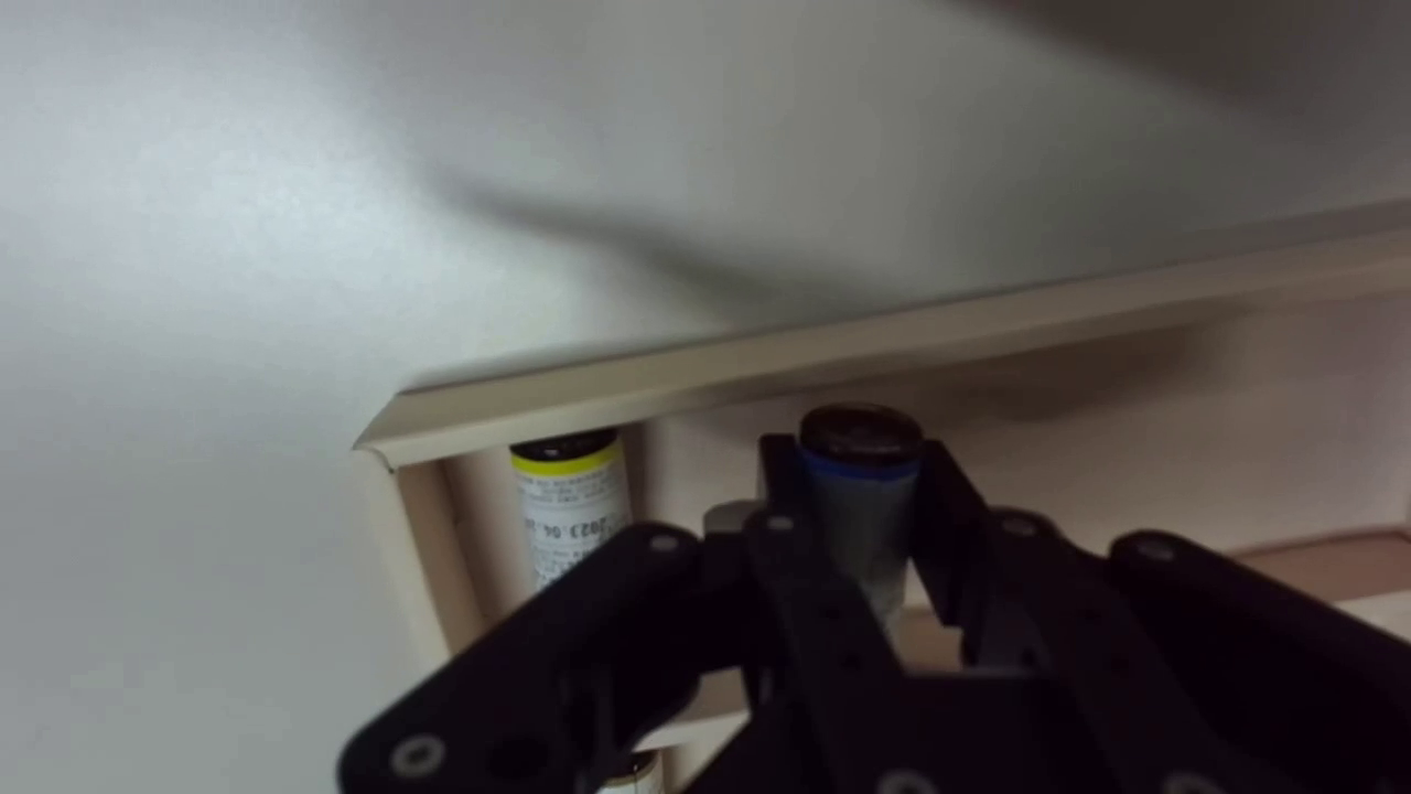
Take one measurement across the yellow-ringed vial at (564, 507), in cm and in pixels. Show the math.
Physical span ≈ 2.3 cm
Opposite edges: (523, 516), (628, 494)
Span in the image = √((628 - 523)² + (516 - 494)²) = 107 px
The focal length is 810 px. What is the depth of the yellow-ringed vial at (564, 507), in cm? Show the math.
Depth = focal length × physical span / span in the image = 810 × 2.3 / 107 = 17.4 cm
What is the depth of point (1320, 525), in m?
0.223
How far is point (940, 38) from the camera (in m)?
0.164
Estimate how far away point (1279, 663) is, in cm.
10.2
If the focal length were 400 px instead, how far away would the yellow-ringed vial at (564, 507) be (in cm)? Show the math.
Depth = focal length × physical span / span in the image = 400 × 2.3 / 107 = 8.6 cm
